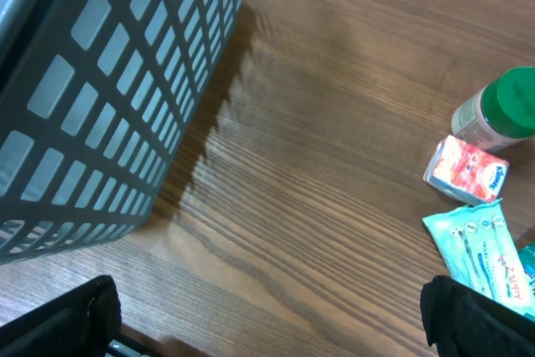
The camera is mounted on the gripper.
required lateral move for the teal packet at pixel x=469, y=229 ... right
the teal packet at pixel x=469, y=229 depth along approach from the gripper tips ... 20.3 centimeters
